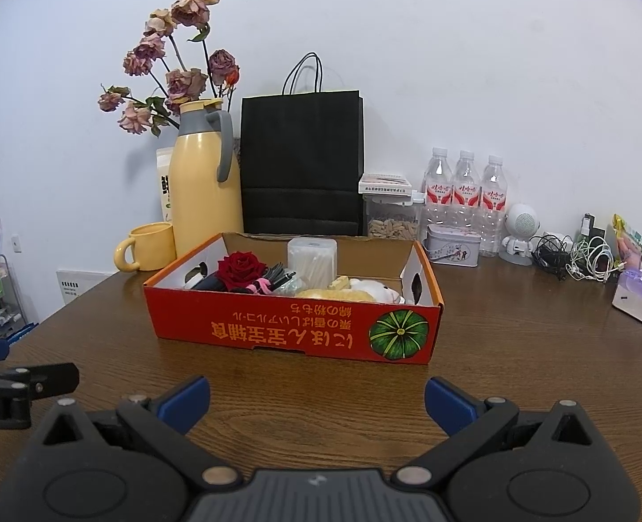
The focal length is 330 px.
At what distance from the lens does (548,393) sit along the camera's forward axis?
0.263m

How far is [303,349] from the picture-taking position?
13.15 inches

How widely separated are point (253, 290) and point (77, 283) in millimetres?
1123

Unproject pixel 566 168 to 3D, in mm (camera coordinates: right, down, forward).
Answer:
(580, -242, 605)

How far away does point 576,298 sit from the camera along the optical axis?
0.475 m

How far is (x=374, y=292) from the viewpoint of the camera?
371 millimetres

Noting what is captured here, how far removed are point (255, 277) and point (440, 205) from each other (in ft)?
1.481

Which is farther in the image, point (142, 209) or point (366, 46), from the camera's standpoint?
point (142, 209)

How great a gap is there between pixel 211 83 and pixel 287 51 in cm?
22.4

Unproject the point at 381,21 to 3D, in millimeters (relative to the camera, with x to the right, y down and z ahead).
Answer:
(135, -554, 599)

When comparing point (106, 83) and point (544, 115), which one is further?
point (106, 83)

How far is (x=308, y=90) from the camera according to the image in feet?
2.264

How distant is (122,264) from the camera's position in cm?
53.9

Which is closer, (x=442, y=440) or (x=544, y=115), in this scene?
(x=442, y=440)

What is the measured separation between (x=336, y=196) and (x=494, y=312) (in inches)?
14.35

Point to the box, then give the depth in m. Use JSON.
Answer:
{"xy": [291, 331], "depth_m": 0.327}

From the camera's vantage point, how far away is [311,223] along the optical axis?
2.199ft

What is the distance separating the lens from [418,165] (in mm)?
697
